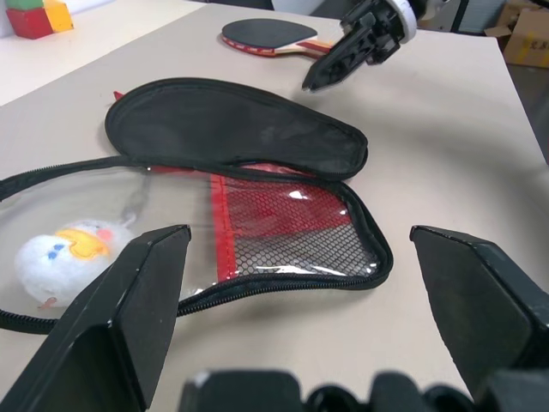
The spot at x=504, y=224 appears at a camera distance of 27.1 cm.
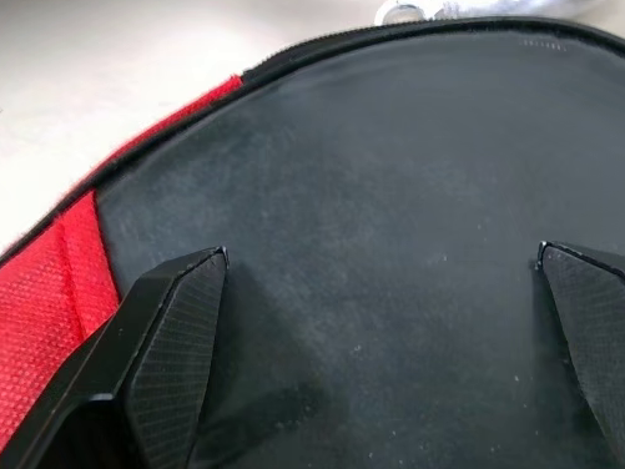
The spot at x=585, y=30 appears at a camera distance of 14.2 cm.
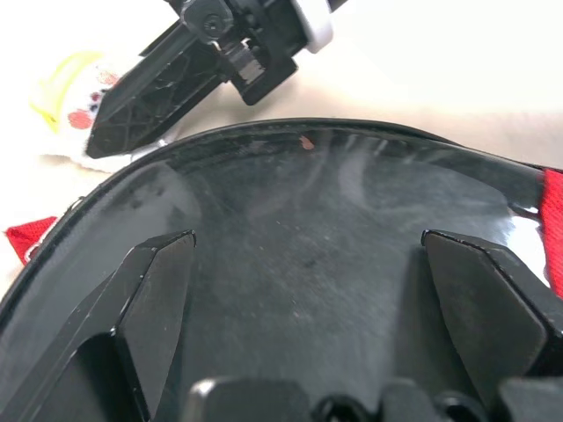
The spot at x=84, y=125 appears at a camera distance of 15.7 cm.
